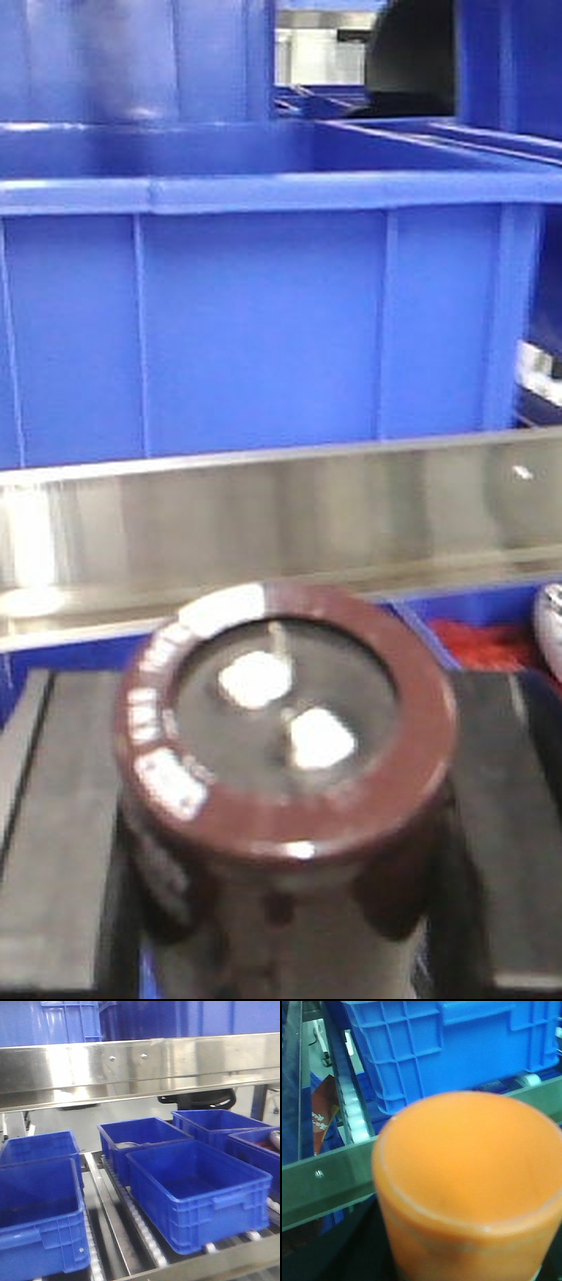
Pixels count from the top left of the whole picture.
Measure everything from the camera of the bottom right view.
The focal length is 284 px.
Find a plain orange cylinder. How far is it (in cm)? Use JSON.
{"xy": [475, 1182], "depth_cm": 6.9}
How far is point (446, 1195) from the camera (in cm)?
6.6
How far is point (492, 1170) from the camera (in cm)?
7.2
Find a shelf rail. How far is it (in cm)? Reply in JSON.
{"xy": [327, 1170], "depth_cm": 35.7}
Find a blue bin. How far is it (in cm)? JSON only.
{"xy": [450, 1048], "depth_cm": 40.9}
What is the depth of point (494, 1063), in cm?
44.9
